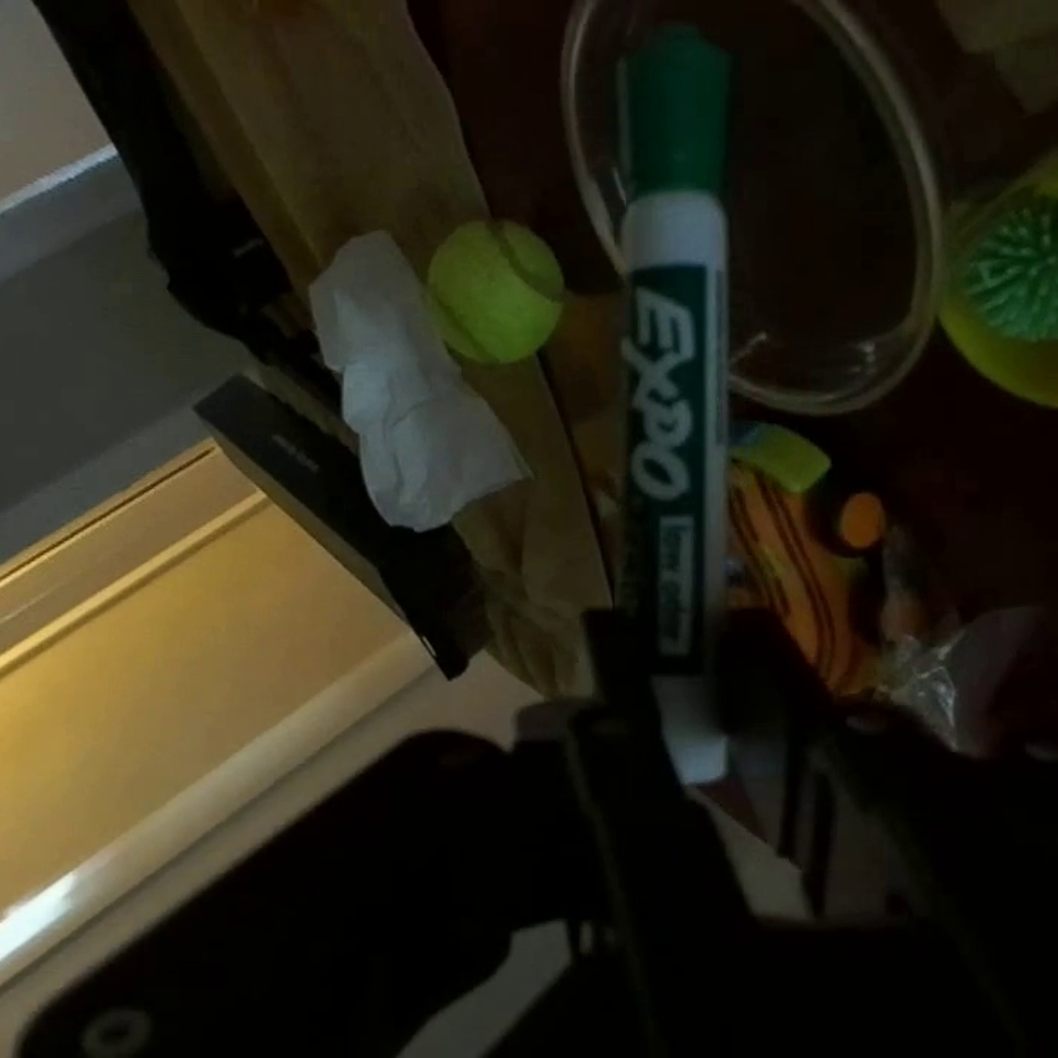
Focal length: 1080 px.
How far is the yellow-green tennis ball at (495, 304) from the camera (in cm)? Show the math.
Real size ≈ 6.1 cm
Opposite edges: (495, 221), (495, 362)
Apparent size = 362 - 221 = 141 px
Distance = focal length · real size / apparent size = 1080 · 6.1 / 141 = 46.7 cm
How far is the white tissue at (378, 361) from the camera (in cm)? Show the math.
Real size ≈ 16.0 cm
Opposite edges: (325, 270), (463, 506)
Apparent size = √((463 - 325)² + (506 - 270)²) = 273 px
Distance = focal length · real size / apparent size = 1080 · 16.0 / 273 = 63.3 cm
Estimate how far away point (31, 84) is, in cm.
269.6
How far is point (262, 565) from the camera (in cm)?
366.9
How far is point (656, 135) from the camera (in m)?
0.147
